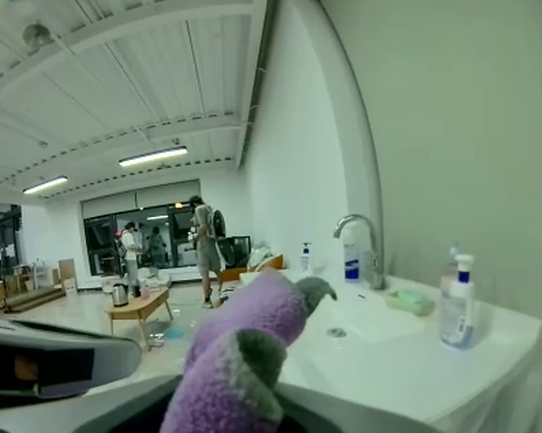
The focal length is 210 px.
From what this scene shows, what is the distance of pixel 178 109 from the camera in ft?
8.84

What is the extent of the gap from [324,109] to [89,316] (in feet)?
12.45

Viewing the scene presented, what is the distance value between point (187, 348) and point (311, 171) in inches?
69.74

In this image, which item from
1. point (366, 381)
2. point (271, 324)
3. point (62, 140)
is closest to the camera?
point (271, 324)

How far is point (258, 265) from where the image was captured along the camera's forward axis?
2.27 meters

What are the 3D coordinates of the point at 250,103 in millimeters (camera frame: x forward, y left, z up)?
(2644, 203, 1462)

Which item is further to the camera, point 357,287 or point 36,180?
point 36,180

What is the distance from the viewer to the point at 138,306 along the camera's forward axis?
4.865 feet

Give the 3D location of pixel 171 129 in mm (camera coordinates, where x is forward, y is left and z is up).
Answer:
(2922, 1424, 1406)

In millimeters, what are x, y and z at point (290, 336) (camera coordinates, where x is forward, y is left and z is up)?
(86, -11, -54)

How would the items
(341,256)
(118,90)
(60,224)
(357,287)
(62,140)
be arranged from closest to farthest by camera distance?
1. (357,287)
2. (341,256)
3. (118,90)
4. (62,140)
5. (60,224)

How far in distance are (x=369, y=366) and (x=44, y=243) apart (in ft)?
21.14

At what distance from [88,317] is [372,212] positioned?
3.68 m

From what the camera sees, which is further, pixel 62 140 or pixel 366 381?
pixel 62 140

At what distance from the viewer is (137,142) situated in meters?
2.81

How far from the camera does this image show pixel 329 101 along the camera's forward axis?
3.498 ft

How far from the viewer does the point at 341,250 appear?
1.05 meters

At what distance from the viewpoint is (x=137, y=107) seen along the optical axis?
2.33m

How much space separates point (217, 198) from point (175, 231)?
1180mm

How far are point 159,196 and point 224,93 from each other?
264.8 cm

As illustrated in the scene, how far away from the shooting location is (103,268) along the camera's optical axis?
3.62 metres

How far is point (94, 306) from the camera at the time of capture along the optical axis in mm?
2565

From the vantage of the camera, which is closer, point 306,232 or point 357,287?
point 357,287
